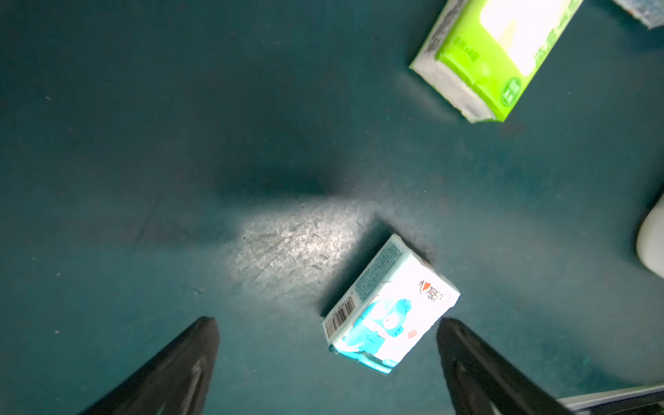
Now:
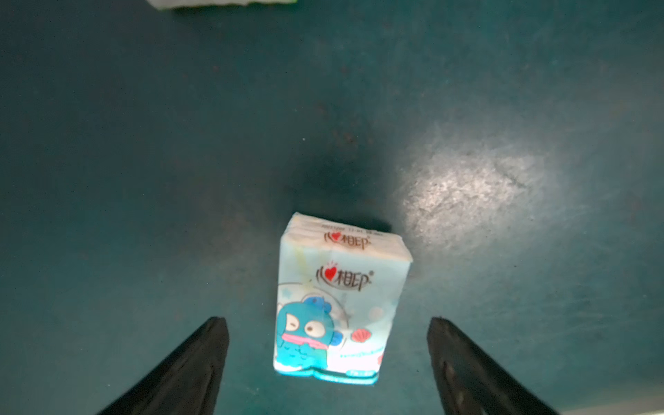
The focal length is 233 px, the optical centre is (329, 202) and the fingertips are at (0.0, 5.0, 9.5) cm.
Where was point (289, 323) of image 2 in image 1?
[380, 312]
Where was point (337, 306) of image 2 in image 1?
[413, 309]
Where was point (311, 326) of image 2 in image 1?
[389, 319]
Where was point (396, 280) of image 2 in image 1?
[450, 303]
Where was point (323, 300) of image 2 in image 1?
[409, 303]
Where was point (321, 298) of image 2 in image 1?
[409, 301]
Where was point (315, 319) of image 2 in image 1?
[396, 314]
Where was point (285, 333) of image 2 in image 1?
[368, 320]
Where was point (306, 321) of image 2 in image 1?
[389, 314]
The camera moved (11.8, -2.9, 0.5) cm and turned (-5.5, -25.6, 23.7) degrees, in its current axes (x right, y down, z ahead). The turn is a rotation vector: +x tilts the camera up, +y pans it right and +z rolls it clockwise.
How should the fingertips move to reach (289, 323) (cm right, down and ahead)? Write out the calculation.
In image 1: (380, 312)
Lens distortion: small
Without the rotation = (380, 312) rotated by (5.5, 25.6, -23.7) degrees = (553, 252)
Shift in x = 553 - 289 = 264 px
Pixels from centre = 553 - 329 = 224 px
Depth = (focal length × move right - pixels from centre × move ahead) / shift = (233 × 11.8 - 224 × 0.5) / 264 = (2749.4 - 112) / 264 = 2637.4 / 264 = 10.0 cm
Right of the camera ≈ -1.7 cm
Down from the camera ≈ 4.9 cm
From the fingertips = (right, down, depth) - fingertips = (-1.7, 4.9, 10.0) - (0.0, 5.0, 9.5) = (-1.7, -0.1, 0.5) cm
Is that point where the fingertips would close? maybe
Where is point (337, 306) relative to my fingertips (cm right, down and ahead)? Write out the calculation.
In image 1: (413, 309)
Lens distortion: small
Without the rotation = (413, 309) rotated by (5.5, 25.6, -23.7) degrees = (607, 236)
Shift in x = 607 - 337 = 270 px
Pixels from centre = 607 - 329 = 278 px
Depth = (focal length × move right - pixels from centre × move ahead) / shift = (233 × 11.8 - 278 × 0.5) / 270 = (2749.4 - 139) / 270 = 2610.4 / 270 = 9.7 cm
Right of the camera ≈ 0.3 cm
Down from the camera ≈ 4.1 cm
From the fingertips = (right, down, depth) - fingertips = (0.3, 4.1, 9.7) - (0.0, 5.0, 9.5) = (0.3, -0.9, 0.2) cm
Is that point where the fingertips would close? maybe
